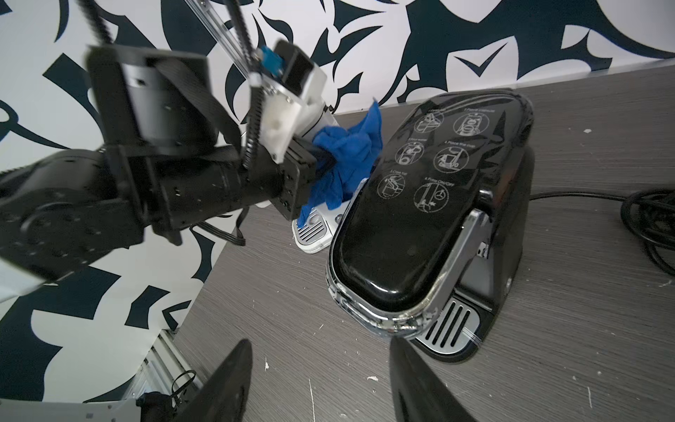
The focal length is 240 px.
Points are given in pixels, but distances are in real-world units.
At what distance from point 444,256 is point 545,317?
23.9cm

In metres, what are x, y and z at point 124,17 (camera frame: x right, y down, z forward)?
(-0.437, -0.399, 0.516)

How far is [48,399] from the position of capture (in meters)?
0.508

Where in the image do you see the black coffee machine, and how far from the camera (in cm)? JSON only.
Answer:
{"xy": [419, 218], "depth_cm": 16.1}

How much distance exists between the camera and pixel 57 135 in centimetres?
46.9

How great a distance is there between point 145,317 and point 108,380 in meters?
0.150

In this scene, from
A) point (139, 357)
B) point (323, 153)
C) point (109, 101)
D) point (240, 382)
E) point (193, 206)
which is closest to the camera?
point (240, 382)

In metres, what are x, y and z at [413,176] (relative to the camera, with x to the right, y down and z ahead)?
(0.067, -0.026, 0.178)

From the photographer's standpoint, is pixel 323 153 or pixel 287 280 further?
pixel 287 280

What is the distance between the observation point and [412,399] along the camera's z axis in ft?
0.241

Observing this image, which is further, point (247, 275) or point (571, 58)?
point (247, 275)

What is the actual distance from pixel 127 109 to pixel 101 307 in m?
0.631

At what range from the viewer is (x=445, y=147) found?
0.576 feet

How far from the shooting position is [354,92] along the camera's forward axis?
64.9cm

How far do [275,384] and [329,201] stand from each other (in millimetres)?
318

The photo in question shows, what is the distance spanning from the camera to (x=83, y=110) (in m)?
0.492

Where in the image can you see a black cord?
(650, 218)

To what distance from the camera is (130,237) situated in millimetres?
176

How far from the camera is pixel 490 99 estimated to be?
0.599 ft
